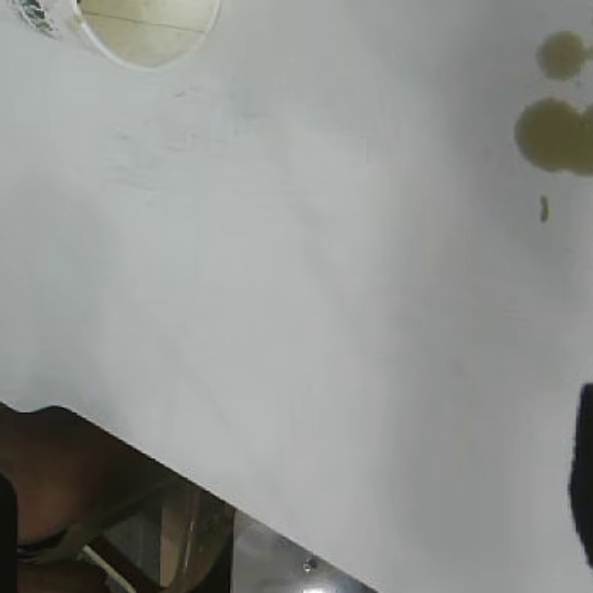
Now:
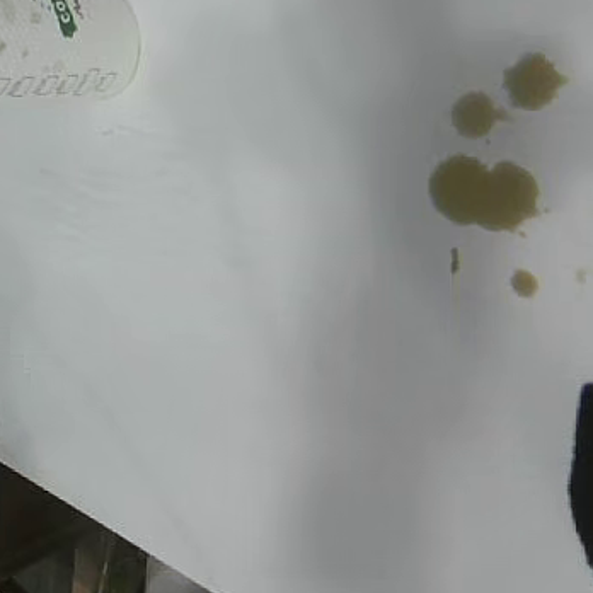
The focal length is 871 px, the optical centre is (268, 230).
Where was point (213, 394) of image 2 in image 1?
[296, 351]
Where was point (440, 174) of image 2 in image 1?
[526, 120]
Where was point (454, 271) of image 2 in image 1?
[543, 221]
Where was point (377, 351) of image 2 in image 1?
[463, 305]
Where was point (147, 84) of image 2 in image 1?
[222, 42]
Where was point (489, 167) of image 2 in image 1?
[580, 111]
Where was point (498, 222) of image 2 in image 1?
[590, 167]
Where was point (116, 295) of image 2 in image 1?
[197, 256]
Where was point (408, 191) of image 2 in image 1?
[493, 139]
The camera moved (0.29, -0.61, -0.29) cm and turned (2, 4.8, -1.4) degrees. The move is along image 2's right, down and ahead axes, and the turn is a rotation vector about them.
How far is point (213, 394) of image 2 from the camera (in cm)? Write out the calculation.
In image 1: (296, 351)
Lens distortion: small
Corrected for the turn = (296, 351) rotated by (-2, -4.8, 1.4) degrees = (220, 382)
Parallax in y = 382 - 394 = -12 px
Pixels from centre = 382 - 230 = 152 px
Depth = (focal length · move down - pixels from centre · move ahead) / parallax = (871 · (-0.61) - 152 · (-0.29)) / (-12) = (-531.31 - (-44.08)) / (-12) = -487.23 / (-12) = 40.6 cm
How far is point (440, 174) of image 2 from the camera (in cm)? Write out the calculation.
In image 1: (526, 120)
Lens distortion: small
Corrected for the turn = (526, 120) rotated by (-2, -4.8, 1.4) degrees = (450, 158)
Parallax in y = 158 - 174 = -16 px
Pixels from centre = 158 - 230 = -72 px
Depth = (focal length · move down - pixels from centre · move ahead) / parallax = (871 · (-0.61) - (-72) · (-0.29)) / (-16) = (-531.31 - 20.88) / (-16) = -552.19 / (-16) = 34.5 cm
